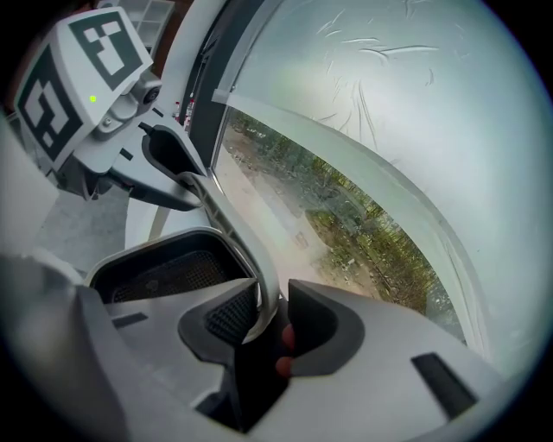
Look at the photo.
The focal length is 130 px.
Question: is pixel (323,132) further away than 4 in from cam
Answer: yes

Question: how far is pixel (384,136) from the handle at (269,271) in real life
[inches] Reply in plain English.
Answer: Estimated: 7.9 in.

